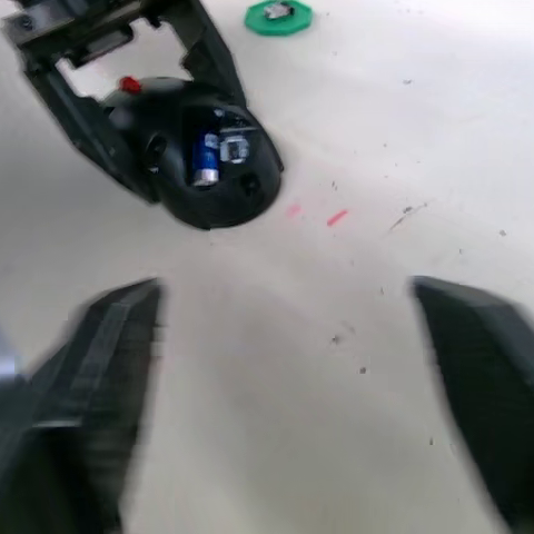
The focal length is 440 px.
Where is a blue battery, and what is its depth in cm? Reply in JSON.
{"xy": [207, 144], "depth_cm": 18.5}
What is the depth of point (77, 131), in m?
0.179
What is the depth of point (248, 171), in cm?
18.1
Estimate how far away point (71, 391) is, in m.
0.060
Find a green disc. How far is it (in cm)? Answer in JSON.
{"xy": [298, 21], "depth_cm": 27.6}
